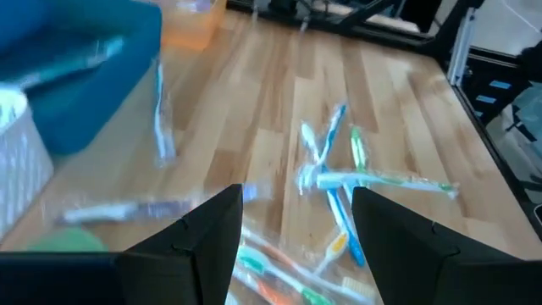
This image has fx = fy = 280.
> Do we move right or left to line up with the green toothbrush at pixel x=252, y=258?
left
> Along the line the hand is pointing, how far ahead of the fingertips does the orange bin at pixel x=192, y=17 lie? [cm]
~39.1cm
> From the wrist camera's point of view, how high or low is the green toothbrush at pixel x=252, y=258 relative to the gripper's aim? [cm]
down: 11.1cm
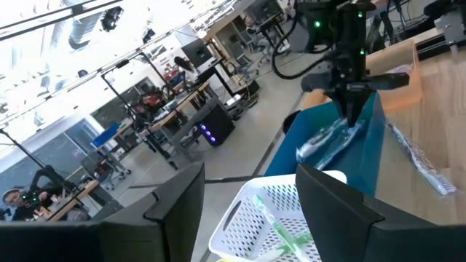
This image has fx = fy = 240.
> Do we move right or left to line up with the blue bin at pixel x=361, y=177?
right
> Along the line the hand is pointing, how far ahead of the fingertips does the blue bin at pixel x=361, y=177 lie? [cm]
~19.4cm
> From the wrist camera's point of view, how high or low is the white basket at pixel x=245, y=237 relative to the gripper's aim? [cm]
down: 25.4cm
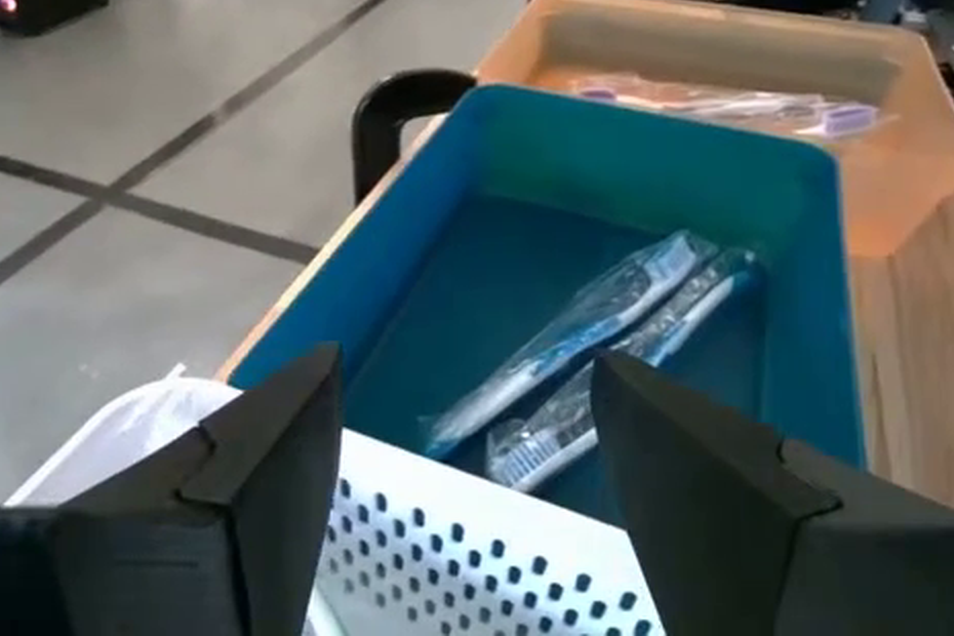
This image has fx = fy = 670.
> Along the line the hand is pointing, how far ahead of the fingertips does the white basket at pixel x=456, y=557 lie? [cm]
~4.4cm
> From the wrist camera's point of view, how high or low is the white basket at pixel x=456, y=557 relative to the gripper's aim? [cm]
down: 7.7cm
